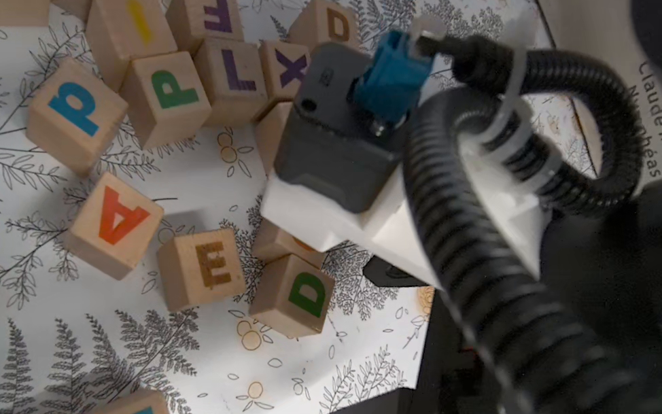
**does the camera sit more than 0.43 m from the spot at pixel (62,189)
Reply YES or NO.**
NO

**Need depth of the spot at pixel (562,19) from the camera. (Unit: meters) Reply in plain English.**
The camera is 0.51 m from the spot at pixel (562,19).

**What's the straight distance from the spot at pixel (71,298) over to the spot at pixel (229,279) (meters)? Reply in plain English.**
approx 0.07 m

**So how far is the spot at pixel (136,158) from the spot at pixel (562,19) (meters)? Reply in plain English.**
0.45 m

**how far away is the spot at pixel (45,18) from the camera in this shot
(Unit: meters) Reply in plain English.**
I'd estimate 0.21 m.

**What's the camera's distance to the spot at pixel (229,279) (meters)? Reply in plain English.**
About 0.20 m.

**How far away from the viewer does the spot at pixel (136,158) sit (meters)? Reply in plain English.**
Estimated at 0.22 m.

